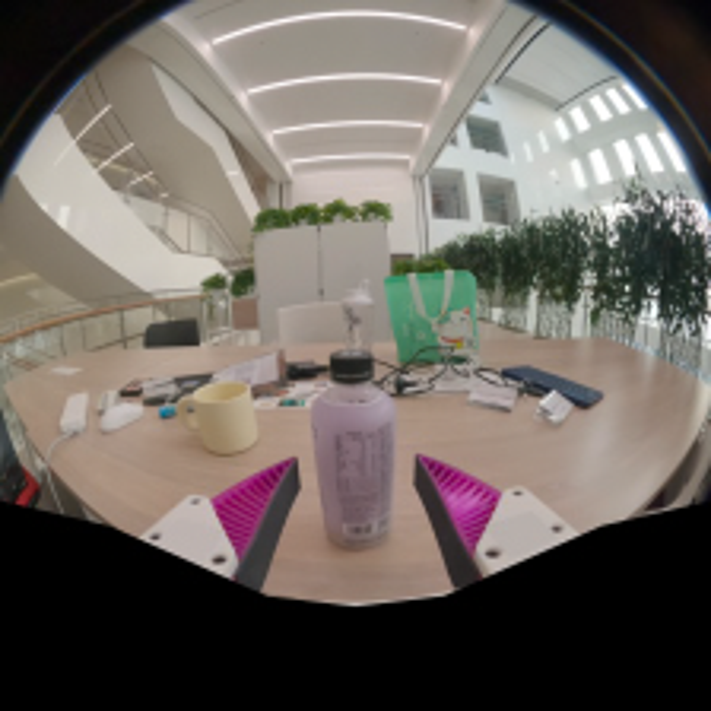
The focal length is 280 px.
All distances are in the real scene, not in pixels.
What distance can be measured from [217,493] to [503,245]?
13.810 feet

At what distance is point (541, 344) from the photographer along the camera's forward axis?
3.315ft

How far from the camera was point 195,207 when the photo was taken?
469.2cm

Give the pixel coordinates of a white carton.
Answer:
(77, 411)

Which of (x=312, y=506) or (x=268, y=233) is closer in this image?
(x=312, y=506)

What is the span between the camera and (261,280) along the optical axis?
296.1 cm

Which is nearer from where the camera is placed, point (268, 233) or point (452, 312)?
point (452, 312)

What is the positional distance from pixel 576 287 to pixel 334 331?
8.585 feet

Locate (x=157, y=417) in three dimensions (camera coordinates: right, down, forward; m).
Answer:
(-0.405, 0.128, 0.441)

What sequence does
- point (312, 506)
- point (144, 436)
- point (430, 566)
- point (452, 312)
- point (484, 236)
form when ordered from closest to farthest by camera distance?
point (430, 566)
point (312, 506)
point (144, 436)
point (452, 312)
point (484, 236)

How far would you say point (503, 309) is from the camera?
3.740 m

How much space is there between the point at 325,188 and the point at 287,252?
549.4 centimetres

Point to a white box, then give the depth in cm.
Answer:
[315, 328], 122.2 cm

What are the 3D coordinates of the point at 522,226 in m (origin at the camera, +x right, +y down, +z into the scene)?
(2.147, -1.654, 2.852)

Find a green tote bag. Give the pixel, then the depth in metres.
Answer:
(430, 309), 0.747 metres

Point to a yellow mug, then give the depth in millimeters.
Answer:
[220,417], 333 millimeters

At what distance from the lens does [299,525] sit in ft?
0.740

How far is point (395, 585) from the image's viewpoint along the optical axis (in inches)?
6.03

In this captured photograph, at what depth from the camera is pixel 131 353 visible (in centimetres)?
113.0

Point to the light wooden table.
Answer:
[509, 445]

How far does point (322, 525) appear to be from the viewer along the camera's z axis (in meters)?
0.227

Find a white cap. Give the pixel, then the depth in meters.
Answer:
(357, 299), 0.736 meters

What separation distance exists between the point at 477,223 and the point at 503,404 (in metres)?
6.997
